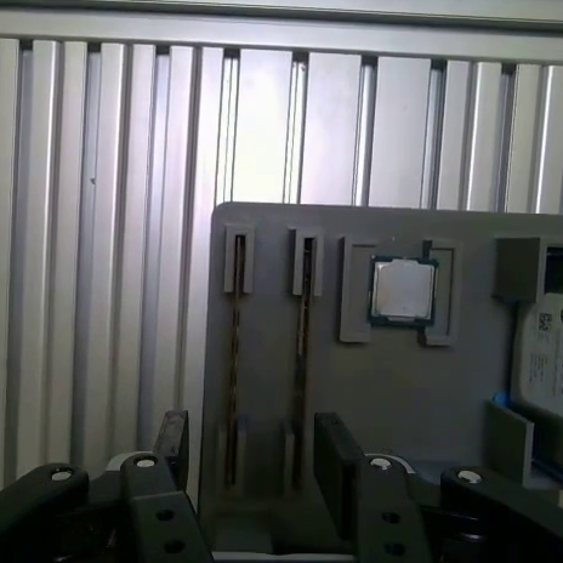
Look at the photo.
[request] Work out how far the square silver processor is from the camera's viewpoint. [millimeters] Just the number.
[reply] 257
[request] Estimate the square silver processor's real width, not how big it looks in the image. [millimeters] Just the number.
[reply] 33
